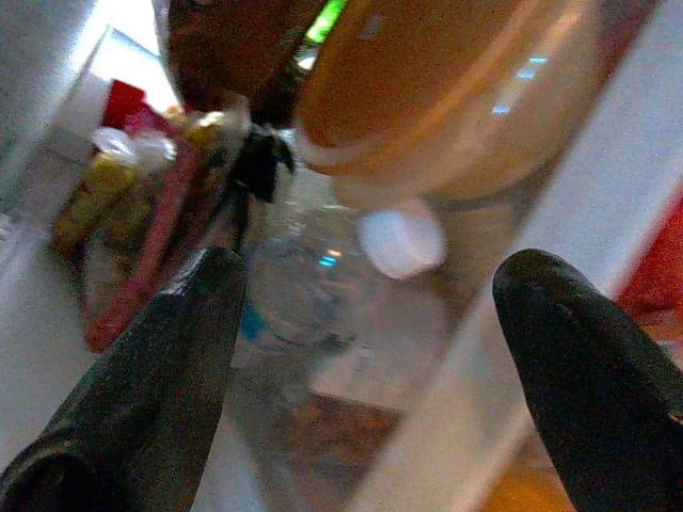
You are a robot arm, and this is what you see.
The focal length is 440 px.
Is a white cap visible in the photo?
Yes, it is.
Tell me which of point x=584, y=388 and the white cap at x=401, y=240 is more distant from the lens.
the white cap at x=401, y=240
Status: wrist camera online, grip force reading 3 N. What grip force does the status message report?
The reported grip force is 3 N.
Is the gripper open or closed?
The gripper is open.
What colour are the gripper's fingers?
Black.
